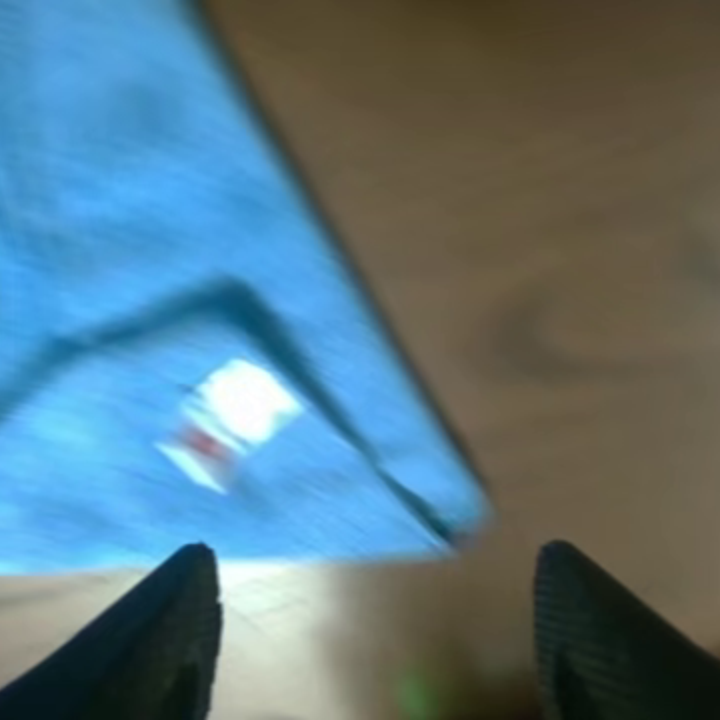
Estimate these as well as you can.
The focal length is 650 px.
### With the camera's leftward direction counted as positive, is the sideways correction the gripper needs to line up with the small white tag @ column 239, row 409 negative or positive?
Positive.

### Drag the small white tag @ column 239, row 409 horizontally toward the nearest side edge of the frame. Which of its sides is at the back, right or left?
Right.

